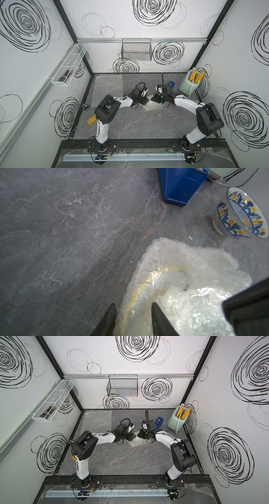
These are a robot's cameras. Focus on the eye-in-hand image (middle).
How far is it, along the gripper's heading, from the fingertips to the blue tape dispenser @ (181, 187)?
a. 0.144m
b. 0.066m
a. 0.144m
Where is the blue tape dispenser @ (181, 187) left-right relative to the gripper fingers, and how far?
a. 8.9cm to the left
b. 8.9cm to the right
b. 8.9cm to the right
